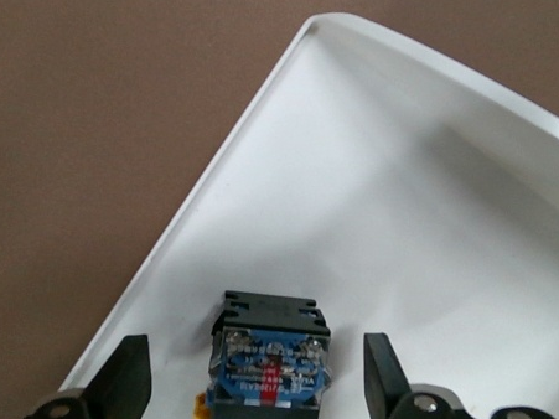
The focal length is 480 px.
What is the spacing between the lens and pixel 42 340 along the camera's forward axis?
0.248 m

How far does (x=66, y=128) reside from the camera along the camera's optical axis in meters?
0.227

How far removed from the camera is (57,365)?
252 millimetres

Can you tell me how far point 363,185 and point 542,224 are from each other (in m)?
0.071

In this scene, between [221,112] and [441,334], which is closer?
[441,334]

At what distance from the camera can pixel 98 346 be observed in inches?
6.75

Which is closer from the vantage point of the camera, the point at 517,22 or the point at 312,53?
the point at 312,53

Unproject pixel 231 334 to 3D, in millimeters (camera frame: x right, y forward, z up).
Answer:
(-15, 149, -38)

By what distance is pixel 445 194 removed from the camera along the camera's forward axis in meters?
0.174

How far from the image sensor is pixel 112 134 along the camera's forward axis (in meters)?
0.230

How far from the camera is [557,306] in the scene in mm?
186

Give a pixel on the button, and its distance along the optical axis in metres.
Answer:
(267, 365), 0.148 metres

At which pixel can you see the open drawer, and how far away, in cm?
(409, 239), 17.7 cm

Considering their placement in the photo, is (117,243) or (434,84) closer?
(434,84)

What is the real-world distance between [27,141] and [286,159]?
5.42 inches

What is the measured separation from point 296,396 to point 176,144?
13.4cm

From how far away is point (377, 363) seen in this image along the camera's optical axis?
13.6cm

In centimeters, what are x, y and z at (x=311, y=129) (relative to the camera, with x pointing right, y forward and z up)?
(1.1, 16.3, 2.8)

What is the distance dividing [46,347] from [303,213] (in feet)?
0.539
